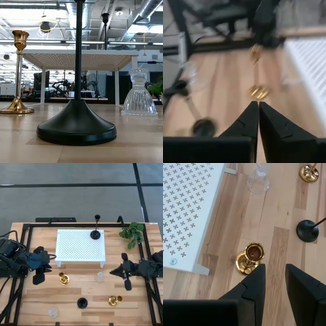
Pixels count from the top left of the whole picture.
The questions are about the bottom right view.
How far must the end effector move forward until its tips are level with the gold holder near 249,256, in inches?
Approx. 4.8 inches
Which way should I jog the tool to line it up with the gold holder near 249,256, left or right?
Left
